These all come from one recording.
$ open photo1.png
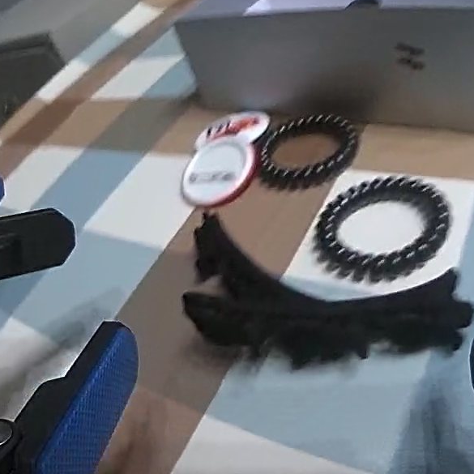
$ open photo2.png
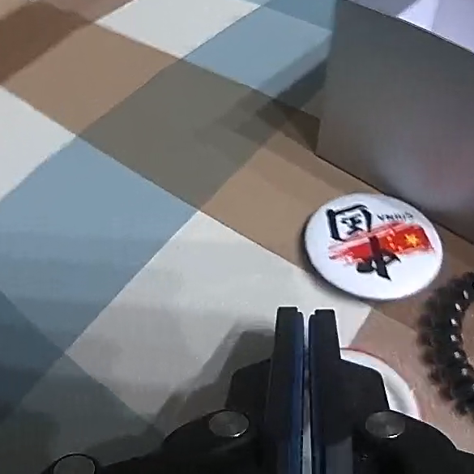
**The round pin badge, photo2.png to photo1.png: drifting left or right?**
left

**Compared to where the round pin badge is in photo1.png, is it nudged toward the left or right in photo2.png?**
right

